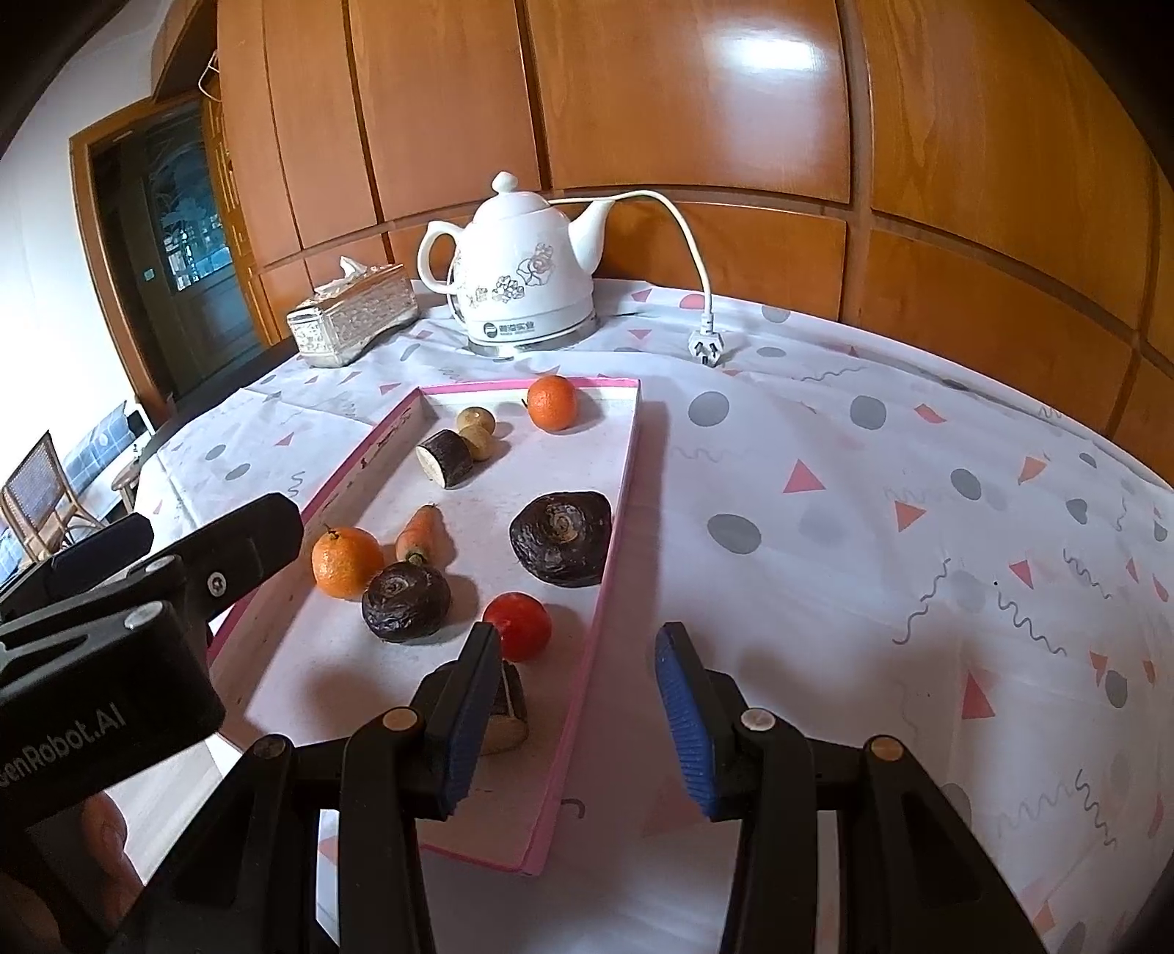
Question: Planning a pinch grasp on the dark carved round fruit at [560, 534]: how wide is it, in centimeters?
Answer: about 4.5 cm

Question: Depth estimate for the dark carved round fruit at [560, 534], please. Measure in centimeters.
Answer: about 20.6 cm

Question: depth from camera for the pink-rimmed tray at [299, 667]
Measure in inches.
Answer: about 7.4 in

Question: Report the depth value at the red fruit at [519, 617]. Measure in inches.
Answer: about 7.0 in

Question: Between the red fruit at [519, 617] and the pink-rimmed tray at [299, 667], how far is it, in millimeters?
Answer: about 124 mm

